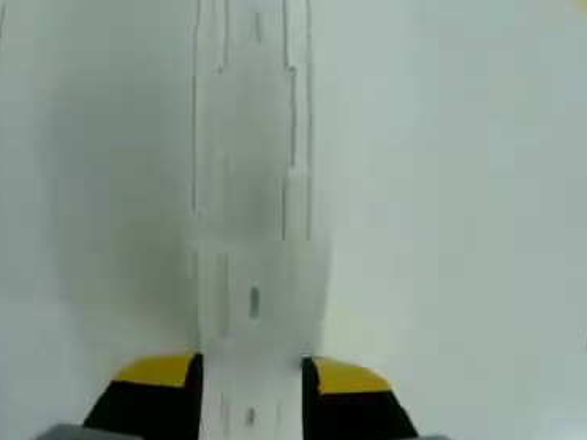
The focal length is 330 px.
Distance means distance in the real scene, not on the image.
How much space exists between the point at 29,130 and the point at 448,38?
0.553ft

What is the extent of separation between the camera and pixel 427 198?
4.52 inches

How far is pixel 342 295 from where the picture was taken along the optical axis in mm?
120

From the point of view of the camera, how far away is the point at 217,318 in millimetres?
118

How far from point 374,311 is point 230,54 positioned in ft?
0.348

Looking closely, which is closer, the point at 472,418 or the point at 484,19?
the point at 484,19

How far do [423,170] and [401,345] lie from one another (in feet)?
0.232

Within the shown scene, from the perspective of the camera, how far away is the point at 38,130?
0.326 ft

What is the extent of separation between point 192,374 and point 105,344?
0.060 metres

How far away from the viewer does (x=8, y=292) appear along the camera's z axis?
11.3 centimetres

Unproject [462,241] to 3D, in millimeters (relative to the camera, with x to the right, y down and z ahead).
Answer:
(67, 9, 120)

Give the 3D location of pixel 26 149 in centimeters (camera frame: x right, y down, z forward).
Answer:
(-10.6, -2.7, 10.0)

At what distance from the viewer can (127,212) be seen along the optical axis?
0.109 m

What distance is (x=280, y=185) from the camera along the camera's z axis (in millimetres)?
110

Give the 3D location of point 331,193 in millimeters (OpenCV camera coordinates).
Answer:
(13, -9, 112)

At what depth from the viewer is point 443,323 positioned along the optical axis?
12.7 centimetres

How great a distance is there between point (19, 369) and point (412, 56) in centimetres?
23.8

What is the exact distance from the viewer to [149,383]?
0.080m

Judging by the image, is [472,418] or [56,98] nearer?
[56,98]

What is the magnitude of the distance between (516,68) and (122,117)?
0.517ft
